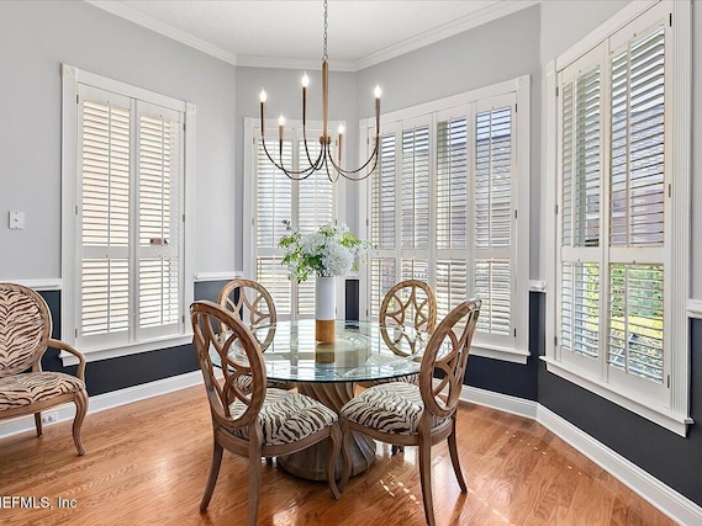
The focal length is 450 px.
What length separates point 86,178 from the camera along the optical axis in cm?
322

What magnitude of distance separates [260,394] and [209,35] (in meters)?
3.37

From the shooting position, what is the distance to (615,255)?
2.51m

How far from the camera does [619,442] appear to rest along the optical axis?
246 cm

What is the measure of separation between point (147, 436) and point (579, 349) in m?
2.79

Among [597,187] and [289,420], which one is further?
[597,187]

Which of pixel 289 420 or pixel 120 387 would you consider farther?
pixel 120 387

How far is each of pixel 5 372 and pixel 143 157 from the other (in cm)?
184

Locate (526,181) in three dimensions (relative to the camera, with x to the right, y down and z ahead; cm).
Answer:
(128, -60, 334)

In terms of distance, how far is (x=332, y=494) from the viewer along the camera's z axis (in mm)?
2172

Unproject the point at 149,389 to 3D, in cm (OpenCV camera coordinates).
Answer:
(-167, 105, 365)

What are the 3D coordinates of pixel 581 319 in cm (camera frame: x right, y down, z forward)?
(140, 34, 277)

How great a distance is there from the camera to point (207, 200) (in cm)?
410

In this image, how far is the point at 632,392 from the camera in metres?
2.37

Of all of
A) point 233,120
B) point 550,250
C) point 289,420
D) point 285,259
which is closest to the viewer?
point 289,420

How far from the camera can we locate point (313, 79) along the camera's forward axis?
14.2 ft

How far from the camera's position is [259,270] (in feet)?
14.1

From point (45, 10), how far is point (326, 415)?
326cm

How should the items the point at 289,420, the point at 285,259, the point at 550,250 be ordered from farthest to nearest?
the point at 550,250 → the point at 285,259 → the point at 289,420

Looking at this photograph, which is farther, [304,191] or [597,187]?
[304,191]

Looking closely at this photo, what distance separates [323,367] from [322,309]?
558 mm

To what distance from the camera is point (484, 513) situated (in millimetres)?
2093

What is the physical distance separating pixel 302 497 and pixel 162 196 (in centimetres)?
268
